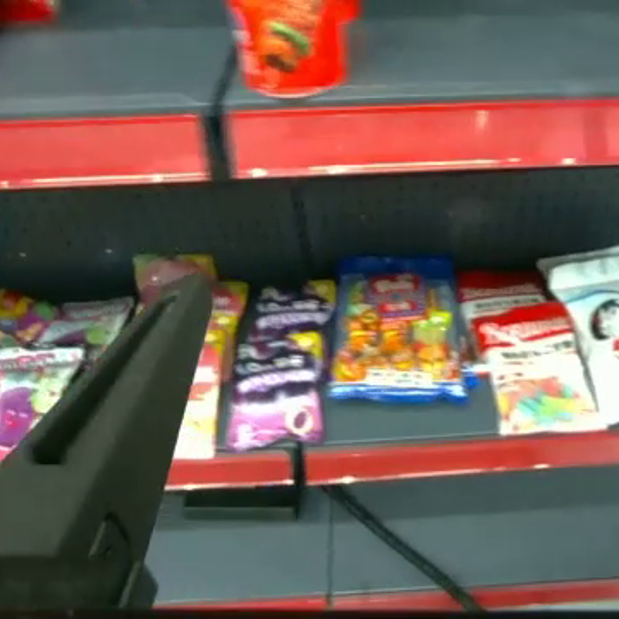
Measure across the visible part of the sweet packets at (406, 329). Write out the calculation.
Real size ≈ 15.7 cm
Opposite edges: (334, 329), (459, 329)
Apparent size = 459 - 334 = 125 px
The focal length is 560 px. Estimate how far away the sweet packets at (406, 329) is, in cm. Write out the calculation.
Depth = focal length · real size / apparent size = 560 · 15.7 / 125 = 70.3 cm
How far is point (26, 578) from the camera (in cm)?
6.1
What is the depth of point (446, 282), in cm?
76.5
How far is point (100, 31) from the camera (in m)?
0.42
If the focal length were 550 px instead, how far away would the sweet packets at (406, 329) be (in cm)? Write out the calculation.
Depth = focal length · real size / apparent size = 550 · 15.7 / 125 = 69.1 cm
